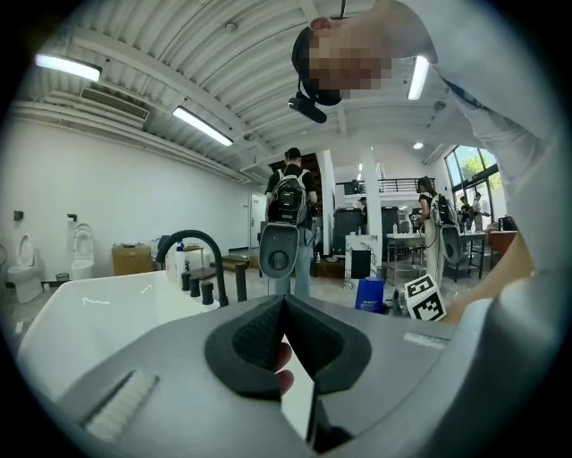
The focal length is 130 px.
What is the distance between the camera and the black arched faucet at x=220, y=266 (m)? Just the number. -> 0.433
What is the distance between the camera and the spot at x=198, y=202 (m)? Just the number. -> 2.979
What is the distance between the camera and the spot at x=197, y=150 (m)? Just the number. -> 2.691
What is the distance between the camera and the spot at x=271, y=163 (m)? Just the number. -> 3.255
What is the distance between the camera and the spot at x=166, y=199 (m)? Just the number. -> 2.247
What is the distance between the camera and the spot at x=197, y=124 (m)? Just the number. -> 1.546
